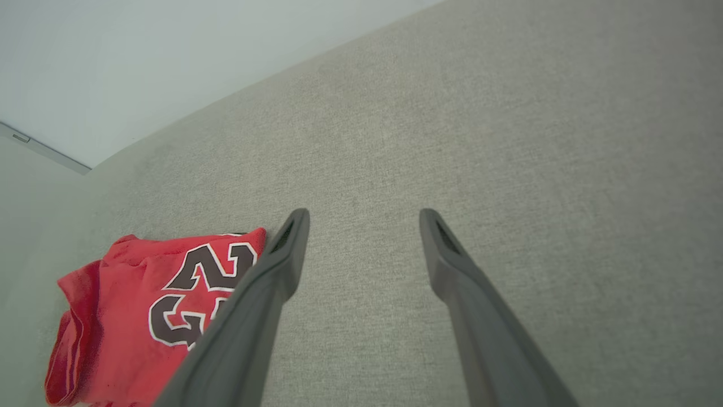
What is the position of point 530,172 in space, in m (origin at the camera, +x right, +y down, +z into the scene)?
(0.119, -0.019, 0.190)

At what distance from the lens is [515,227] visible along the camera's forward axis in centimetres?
17.7

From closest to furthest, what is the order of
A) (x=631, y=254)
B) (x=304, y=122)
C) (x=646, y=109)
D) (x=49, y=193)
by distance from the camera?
(x=631, y=254)
(x=646, y=109)
(x=304, y=122)
(x=49, y=193)

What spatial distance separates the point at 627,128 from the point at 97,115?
1.066 meters

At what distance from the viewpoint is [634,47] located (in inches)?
8.18

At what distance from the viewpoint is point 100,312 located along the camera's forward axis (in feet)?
0.789

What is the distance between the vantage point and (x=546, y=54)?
235 mm

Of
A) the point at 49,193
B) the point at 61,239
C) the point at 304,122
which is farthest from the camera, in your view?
the point at 49,193

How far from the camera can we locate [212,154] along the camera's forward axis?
1.193ft

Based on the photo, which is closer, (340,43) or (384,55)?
(384,55)

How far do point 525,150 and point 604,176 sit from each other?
0.163ft

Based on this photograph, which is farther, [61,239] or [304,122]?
[61,239]

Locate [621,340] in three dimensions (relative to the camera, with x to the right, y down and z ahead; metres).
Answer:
(0.134, 0.073, 0.134)

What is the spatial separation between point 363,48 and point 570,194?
30.6cm

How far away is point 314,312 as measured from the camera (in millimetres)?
203

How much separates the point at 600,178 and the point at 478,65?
0.149m

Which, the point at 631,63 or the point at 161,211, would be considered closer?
the point at 631,63

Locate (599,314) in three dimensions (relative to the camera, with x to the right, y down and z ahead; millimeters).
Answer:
(128, 62, 142)

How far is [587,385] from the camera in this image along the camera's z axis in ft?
0.435

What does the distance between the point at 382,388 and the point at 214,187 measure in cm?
27.3

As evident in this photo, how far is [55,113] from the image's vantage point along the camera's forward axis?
72.0 centimetres

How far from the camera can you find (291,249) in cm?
8.5

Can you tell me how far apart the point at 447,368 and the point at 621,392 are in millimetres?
84
